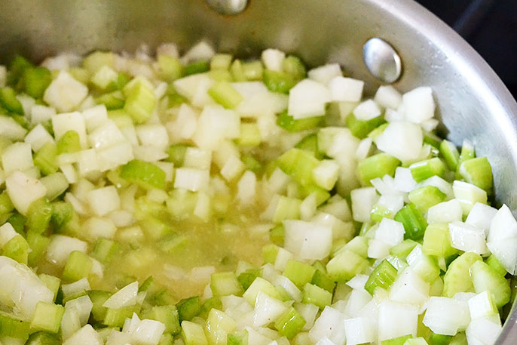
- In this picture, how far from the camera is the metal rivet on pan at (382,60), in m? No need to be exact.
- 0.41 m
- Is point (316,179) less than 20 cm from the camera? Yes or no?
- no
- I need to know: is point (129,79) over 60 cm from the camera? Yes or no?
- no
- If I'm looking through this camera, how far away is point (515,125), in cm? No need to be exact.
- 36 cm
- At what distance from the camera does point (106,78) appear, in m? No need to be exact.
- 0.43 m
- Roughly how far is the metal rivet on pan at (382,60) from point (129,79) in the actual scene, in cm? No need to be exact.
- 9 cm
